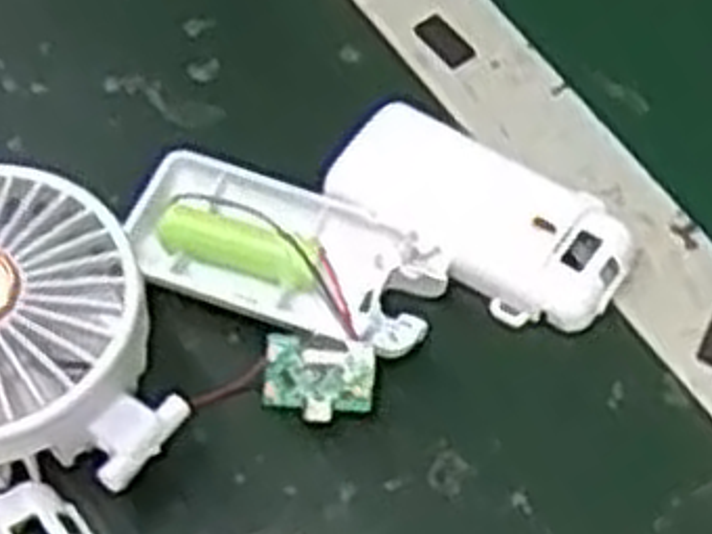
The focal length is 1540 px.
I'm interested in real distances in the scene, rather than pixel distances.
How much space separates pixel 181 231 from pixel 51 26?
0.108 meters

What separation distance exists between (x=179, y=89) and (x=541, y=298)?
148mm

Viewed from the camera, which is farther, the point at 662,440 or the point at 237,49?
the point at 237,49

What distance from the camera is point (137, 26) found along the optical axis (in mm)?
536

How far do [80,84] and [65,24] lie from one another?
2.9 cm

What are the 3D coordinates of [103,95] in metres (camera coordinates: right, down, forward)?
(-0.083, -0.057, 0.518)

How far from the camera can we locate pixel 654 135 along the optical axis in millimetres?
630

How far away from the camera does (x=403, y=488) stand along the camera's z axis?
43.2 centimetres

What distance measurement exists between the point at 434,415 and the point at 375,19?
6.22 inches

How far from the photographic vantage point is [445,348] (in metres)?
0.457

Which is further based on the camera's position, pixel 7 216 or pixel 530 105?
pixel 530 105

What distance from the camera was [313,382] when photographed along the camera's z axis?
434mm

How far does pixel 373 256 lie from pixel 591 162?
81mm

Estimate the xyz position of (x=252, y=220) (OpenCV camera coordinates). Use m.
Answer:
(-0.031, -0.014, 0.471)

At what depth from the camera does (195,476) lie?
1.417 feet

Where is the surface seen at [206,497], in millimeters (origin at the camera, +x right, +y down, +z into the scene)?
(-41, 64, 429)

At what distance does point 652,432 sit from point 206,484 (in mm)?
128

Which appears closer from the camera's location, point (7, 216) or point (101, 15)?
point (7, 216)

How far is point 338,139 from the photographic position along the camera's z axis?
48.6 centimetres

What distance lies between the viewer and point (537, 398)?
17.62 inches

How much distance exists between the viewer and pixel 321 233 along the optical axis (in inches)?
18.45
